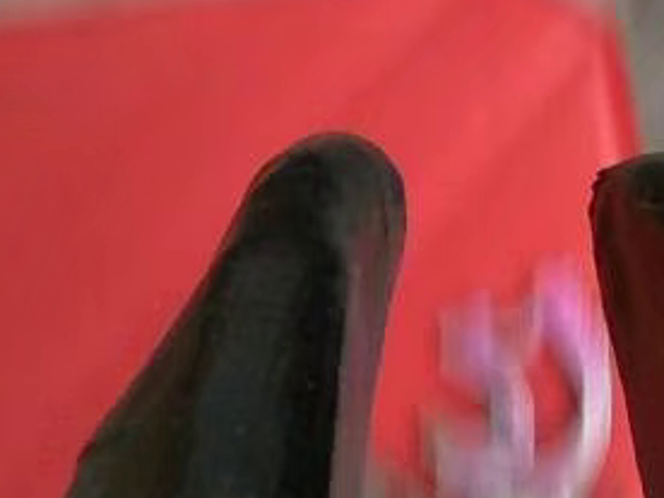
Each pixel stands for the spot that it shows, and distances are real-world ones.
[request] From the spot at pixel (540, 114), how far is the spot at pixel (249, 330)?
[reply] Around 24.3cm
[request] need distance the spot at pixel (378, 184) to the blurred keys at (525, 427)
[reply] Around 18.5cm
[request] How far are the spot at pixel (453, 56) and the spot at pixel (491, 63) from each other?
[reply] Around 1.3cm
[request] How much distance lies between the spot at pixel (451, 463) and the spot at pixel (537, 61), point to point?
[reply] Around 12.5cm
[request] distance from camera to the blurred keys at (525, 427)?
[reply] Around 26.0cm
[request] Which is further off, the spot at pixel (249, 330) or the spot at pixel (540, 114)?
[reply] The spot at pixel (540, 114)
[request] Give the depth of the spot at pixel (453, 56) relative to the camera.
[reply] Around 30.5cm
[request] How far into the scene is the spot at pixel (537, 61), counting from the camera?
[reply] Around 29.9cm
